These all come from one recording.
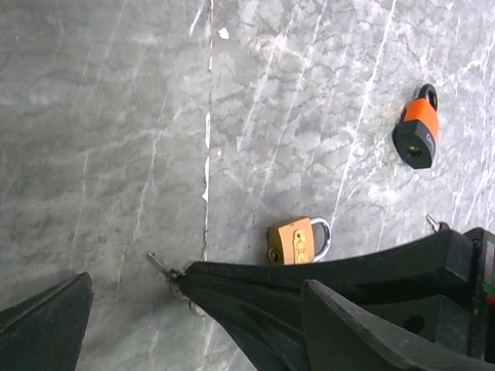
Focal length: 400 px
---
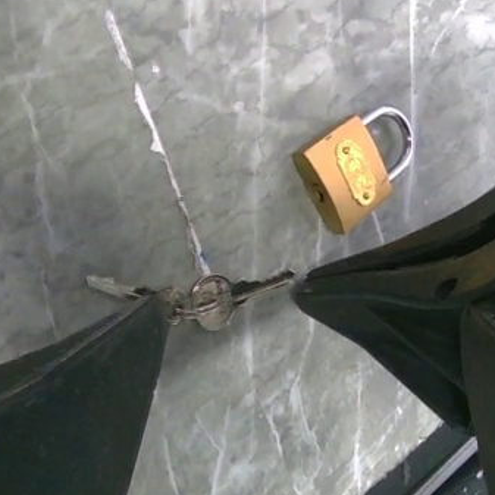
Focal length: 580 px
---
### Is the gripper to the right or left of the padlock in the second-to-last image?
left

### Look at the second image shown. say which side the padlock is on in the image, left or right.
right

